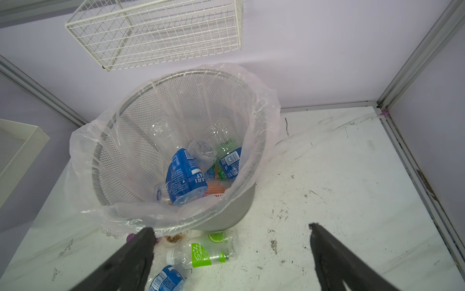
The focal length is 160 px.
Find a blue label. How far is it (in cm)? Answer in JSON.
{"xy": [184, 176], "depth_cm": 26.9}
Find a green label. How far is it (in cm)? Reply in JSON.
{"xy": [201, 258], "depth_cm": 34.8}
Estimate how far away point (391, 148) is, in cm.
45.4
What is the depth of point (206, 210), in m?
0.18
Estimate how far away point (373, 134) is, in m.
0.48
